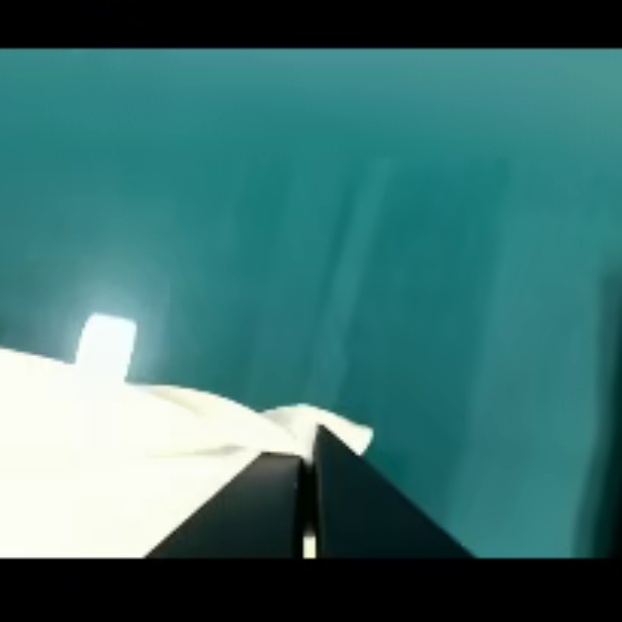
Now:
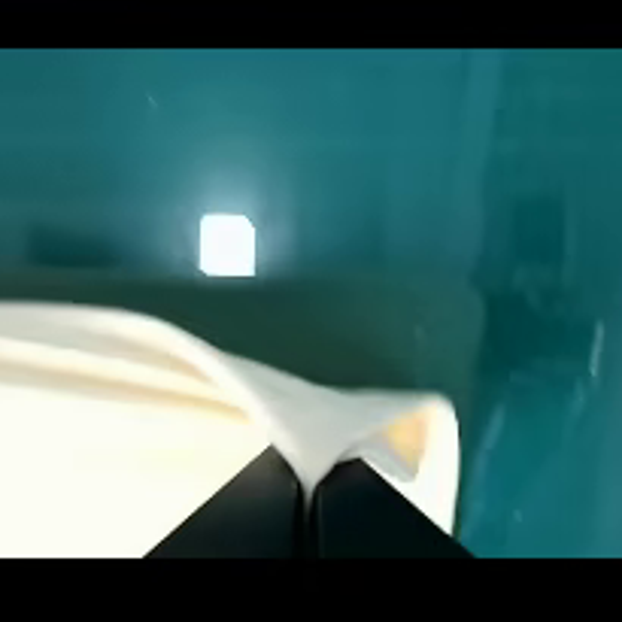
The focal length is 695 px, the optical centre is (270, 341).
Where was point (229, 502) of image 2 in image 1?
on the gripper
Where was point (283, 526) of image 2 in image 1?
on the gripper
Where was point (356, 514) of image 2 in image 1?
on the gripper
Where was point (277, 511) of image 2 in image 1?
on the gripper
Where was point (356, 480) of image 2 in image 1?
on the gripper
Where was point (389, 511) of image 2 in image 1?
on the gripper
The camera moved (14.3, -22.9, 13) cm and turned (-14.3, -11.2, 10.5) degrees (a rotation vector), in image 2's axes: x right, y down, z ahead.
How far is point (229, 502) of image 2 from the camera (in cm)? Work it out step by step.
In image 1: it moves with the camera, so can't triangulate
Depth by eye ~ 12.1 cm
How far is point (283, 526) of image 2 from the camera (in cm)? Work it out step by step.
In image 1: it moves with the camera, so can't triangulate
Depth by eye ~ 11.5 cm
